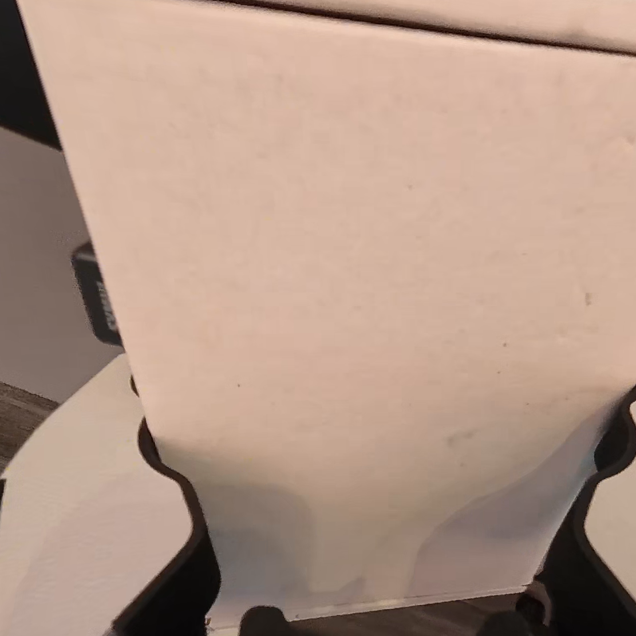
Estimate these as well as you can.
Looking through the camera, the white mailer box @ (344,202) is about 3 inches away.
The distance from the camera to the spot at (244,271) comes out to 3 inches.
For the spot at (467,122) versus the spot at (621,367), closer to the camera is the spot at (467,122).
